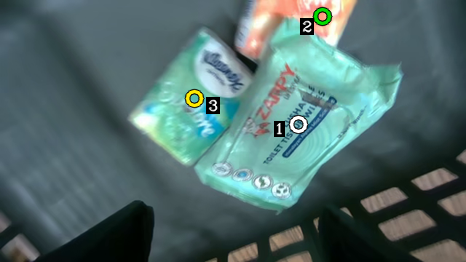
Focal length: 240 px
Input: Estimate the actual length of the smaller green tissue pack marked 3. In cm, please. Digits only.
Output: 7.6
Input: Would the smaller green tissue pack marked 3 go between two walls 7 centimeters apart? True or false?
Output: true
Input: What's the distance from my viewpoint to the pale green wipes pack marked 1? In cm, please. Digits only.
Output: 13.9
